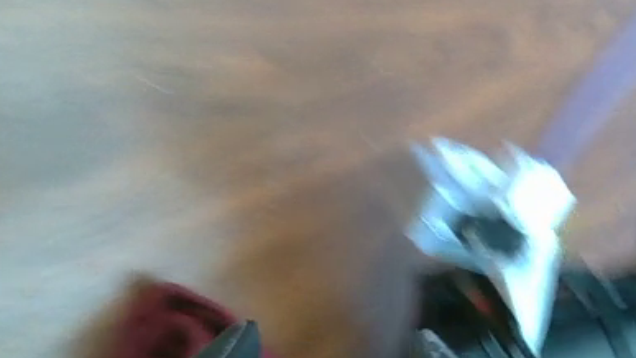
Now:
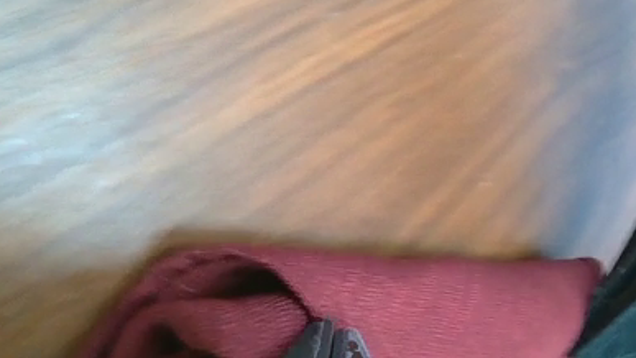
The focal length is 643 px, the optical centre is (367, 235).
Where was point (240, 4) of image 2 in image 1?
[211, 213]
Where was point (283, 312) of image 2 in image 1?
moved
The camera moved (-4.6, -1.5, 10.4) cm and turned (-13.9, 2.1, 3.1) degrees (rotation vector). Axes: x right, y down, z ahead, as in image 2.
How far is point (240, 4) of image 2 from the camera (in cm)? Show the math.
Match in image 1: (211, 213)
Lens distortion: small
Without the rotation = (211, 213) rotated by (13.9, -2.1, -3.1) degrees = (174, 61)
Parallax in x = 174 - 240 = -66 px
Pixels from centre = 174 - 367 = -193 px
Depth = (focal length * move right - pixels from centre * move ahead) / parallax = (643 * (-4.6) - (-193) * 10.4) / (-66) = (-2957.8 - (-2007.2)) / (-66) = -950.6 / (-66) = 14.4 cm
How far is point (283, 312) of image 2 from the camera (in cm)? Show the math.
Match in image 1: it moved, so can't triangulate
Depth by eye: about 14.4 cm
